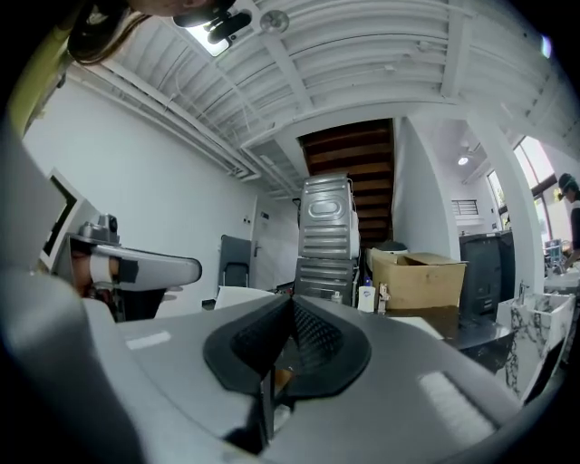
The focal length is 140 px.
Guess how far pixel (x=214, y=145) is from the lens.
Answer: It's about 161.4 cm away.
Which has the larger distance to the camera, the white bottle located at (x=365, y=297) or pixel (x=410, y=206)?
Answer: Pixel (x=410, y=206), by depth.
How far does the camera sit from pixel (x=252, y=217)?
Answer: The camera is 275.1 cm from pixel (x=252, y=217).
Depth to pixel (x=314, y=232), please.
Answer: The depth is 124.0 cm.
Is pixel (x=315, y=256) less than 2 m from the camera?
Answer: Yes
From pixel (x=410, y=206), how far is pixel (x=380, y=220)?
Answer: Somewhere around 95.0 cm.
